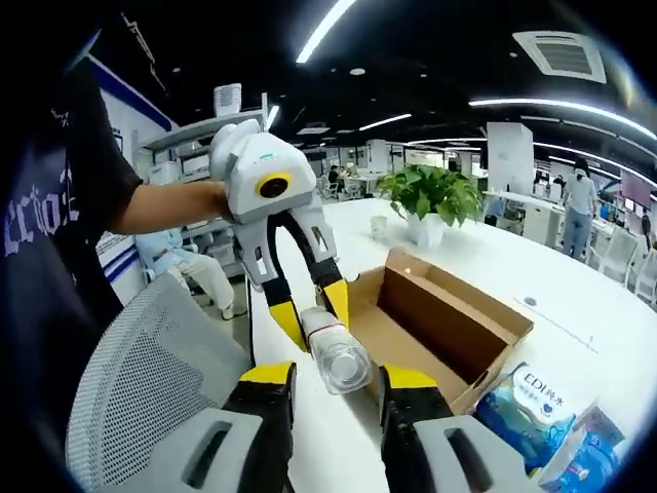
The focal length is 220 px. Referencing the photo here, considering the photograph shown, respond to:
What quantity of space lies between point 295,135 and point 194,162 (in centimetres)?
325.1

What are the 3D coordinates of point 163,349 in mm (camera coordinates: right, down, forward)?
(-196, 96, 169)

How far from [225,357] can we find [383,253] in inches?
23.01

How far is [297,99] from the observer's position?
10.474 ft

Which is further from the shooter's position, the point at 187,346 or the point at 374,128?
the point at 374,128

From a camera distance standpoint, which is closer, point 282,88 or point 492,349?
point 492,349

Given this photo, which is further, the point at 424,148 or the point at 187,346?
the point at 424,148

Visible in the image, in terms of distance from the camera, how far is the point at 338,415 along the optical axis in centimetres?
23.8

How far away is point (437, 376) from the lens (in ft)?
0.890

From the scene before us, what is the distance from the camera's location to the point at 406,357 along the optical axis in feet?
1.038

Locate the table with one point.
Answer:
[575, 318]

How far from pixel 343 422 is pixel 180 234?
7.257 feet

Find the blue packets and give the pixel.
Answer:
[534,395]

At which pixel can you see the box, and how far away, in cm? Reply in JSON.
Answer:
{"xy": [441, 329], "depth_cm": 31.0}

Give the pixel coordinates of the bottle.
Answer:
(337, 354)

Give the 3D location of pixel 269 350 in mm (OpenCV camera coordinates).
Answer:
(-126, 159, 358)

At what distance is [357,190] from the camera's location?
5.832 metres

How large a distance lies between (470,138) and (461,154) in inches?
23.83

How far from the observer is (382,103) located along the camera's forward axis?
364.1 centimetres

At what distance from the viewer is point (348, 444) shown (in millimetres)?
196

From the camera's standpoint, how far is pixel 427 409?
0.062 metres
